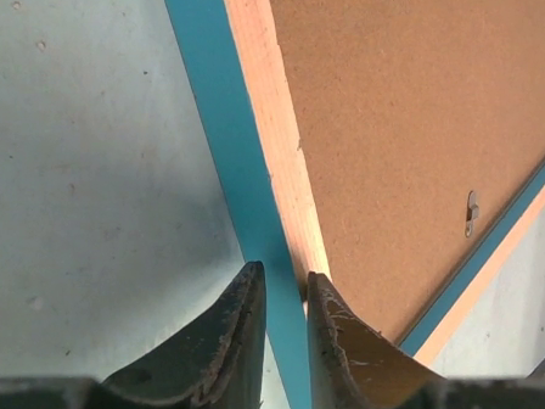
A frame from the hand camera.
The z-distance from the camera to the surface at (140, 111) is 5.0 inches.
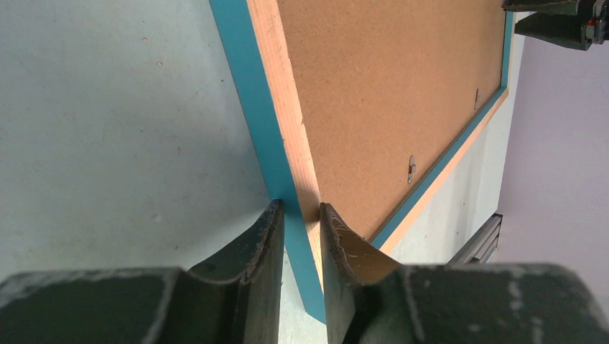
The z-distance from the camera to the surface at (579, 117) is 22.4 inches.
